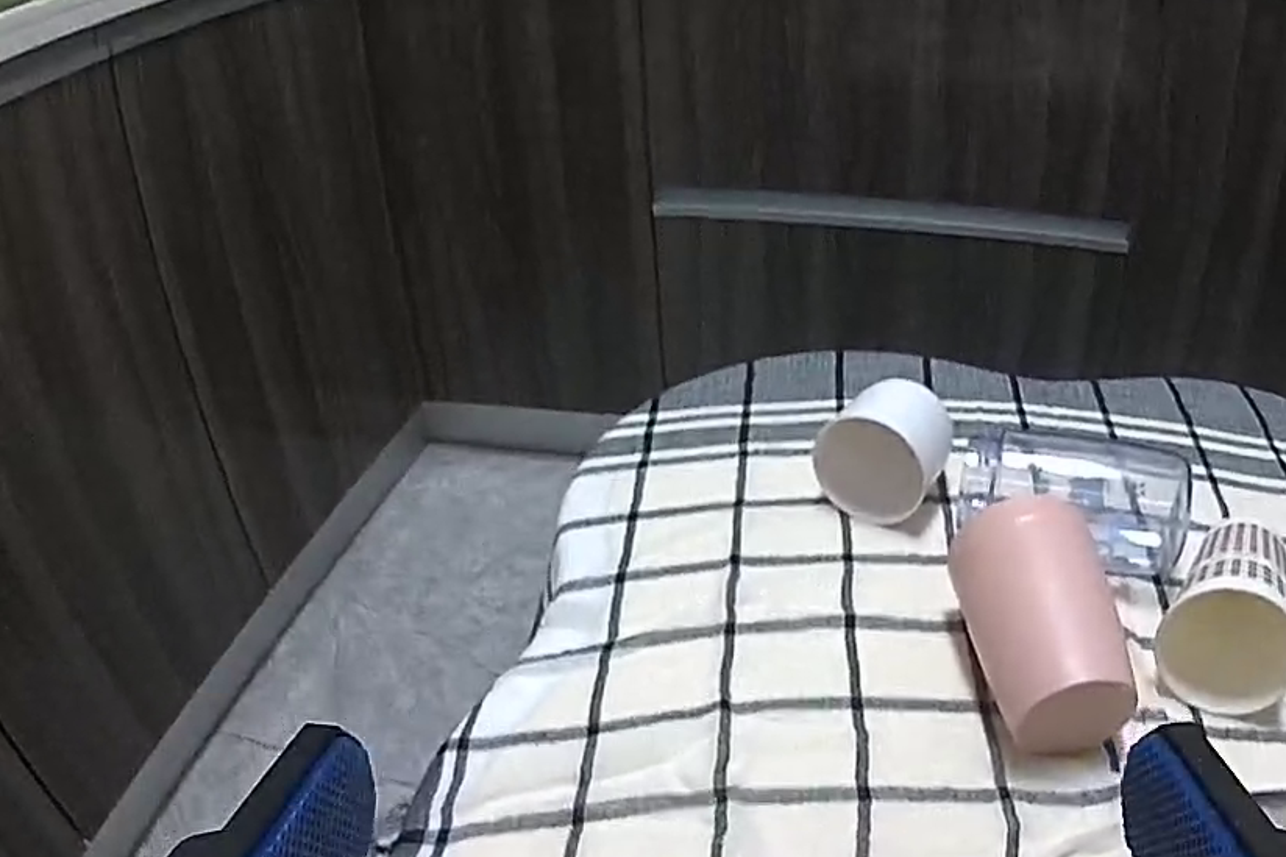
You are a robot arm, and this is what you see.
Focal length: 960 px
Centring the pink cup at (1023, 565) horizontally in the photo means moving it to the left.
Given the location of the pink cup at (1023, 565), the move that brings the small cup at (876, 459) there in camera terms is 0.054 m to the right, 0.049 m down and 0.108 m back.
